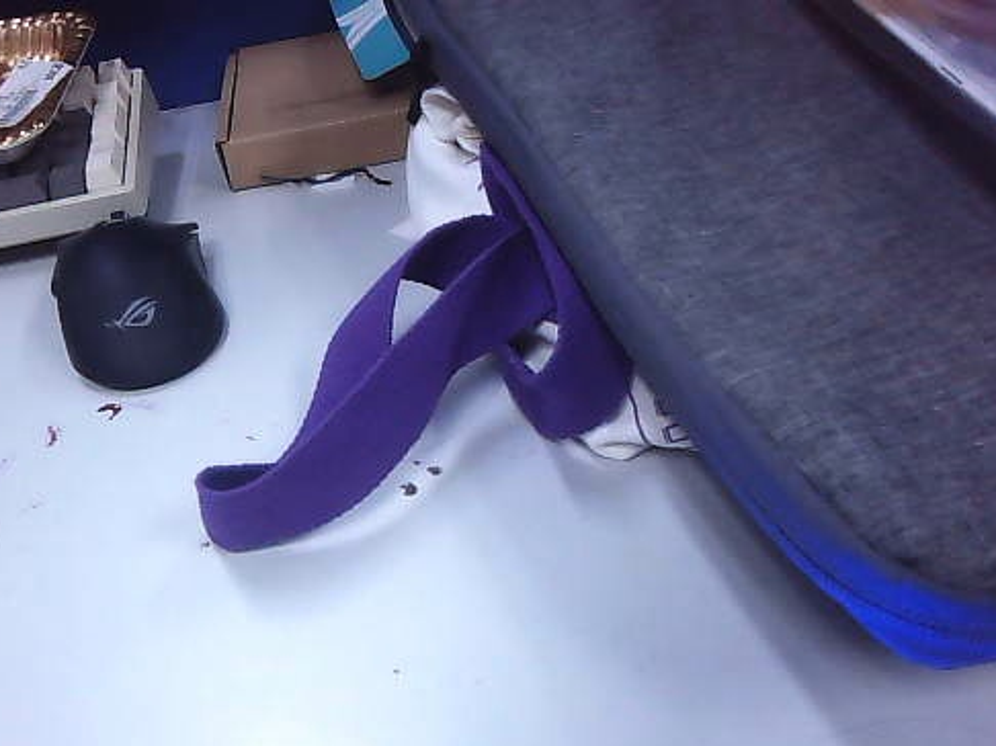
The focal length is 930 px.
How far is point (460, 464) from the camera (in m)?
0.316
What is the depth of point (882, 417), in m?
0.220
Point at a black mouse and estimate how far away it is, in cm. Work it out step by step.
Pixel: (136, 298)
Opposite edges: (63, 324), (206, 280)
Size in the image = sqrt((206 - 63)**2 + (324 - 280)**2) = 150 px
Real size ~ 6.3 cm
Depth = focal length * real size / size in the image = 930 * 6.3 / 150 = 39.1 cm
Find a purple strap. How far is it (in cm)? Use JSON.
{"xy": [494, 265], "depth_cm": 31.1}
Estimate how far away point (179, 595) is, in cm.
29.0
